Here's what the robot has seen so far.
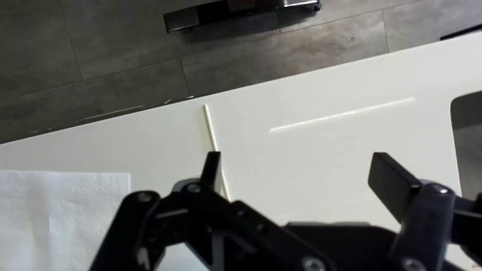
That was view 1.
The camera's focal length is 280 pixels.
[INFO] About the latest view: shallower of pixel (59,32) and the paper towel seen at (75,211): The paper towel seen at (75,211).
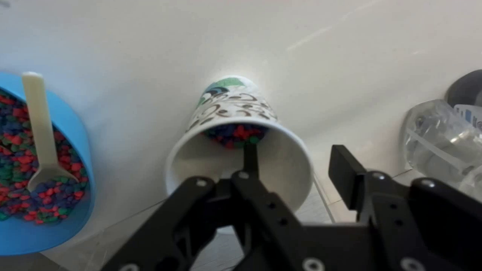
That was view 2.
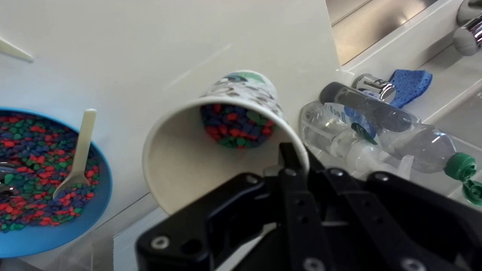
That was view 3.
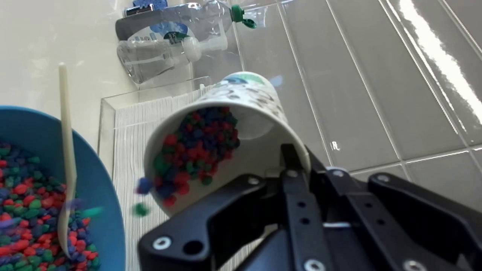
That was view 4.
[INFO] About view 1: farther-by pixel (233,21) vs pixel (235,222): 118.4 centimeters.
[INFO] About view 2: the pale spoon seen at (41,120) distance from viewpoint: 17.8 centimeters.
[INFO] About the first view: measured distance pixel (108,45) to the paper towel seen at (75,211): 107.0 centimeters.
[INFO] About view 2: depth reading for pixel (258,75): 24.5 centimeters.
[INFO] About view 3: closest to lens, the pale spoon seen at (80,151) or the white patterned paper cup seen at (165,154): The white patterned paper cup.
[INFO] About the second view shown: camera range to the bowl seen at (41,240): 24.6 centimeters.
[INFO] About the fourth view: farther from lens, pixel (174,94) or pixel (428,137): Pixel (174,94).
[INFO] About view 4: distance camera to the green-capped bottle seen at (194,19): 47.6 centimeters.
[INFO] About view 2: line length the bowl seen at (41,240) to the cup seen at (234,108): 22.2 centimeters.
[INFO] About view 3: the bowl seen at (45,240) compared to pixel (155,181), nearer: Pixel (155,181).
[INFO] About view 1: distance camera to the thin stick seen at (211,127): 41.6 centimeters.
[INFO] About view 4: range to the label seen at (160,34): 47.4 centimeters.
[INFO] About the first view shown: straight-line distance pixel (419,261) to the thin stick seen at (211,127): 35.9 centimeters.
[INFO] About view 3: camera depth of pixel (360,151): 35.7 centimeters.
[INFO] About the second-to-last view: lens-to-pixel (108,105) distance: 32.7 centimeters.
